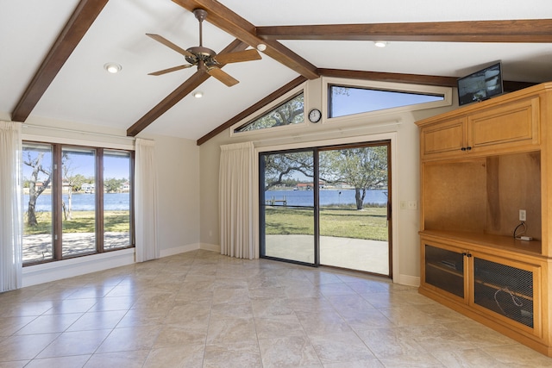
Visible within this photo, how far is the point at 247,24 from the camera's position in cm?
310

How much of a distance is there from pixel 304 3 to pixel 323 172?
271cm

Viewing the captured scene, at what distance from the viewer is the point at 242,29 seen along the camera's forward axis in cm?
306

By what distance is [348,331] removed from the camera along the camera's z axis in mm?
2709

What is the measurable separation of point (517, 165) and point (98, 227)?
19.5ft

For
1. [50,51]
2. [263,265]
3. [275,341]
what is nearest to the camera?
[275,341]

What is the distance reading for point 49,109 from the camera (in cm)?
406

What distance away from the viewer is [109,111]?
176 inches

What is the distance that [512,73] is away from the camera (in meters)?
3.13

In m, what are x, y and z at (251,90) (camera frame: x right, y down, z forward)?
(-0.42, -1.57, 4.85)

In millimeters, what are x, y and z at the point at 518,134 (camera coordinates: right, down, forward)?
(2184, -442, 2584)

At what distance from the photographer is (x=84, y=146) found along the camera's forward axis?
4.64 meters

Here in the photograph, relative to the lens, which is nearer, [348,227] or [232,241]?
[348,227]

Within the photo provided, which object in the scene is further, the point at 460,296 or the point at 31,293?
the point at 31,293

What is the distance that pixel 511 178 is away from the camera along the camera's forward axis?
3115 mm

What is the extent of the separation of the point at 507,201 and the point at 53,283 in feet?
19.6

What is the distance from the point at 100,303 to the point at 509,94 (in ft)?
15.8

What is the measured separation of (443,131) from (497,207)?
104 cm

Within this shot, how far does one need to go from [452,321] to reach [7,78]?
5494 millimetres

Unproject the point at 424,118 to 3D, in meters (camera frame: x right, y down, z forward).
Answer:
(1.93, -0.85, 3.72)

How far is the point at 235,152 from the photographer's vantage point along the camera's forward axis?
559cm

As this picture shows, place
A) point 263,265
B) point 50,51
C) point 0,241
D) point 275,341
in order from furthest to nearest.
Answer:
1. point 263,265
2. point 0,241
3. point 50,51
4. point 275,341

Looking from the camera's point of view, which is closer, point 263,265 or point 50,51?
point 50,51
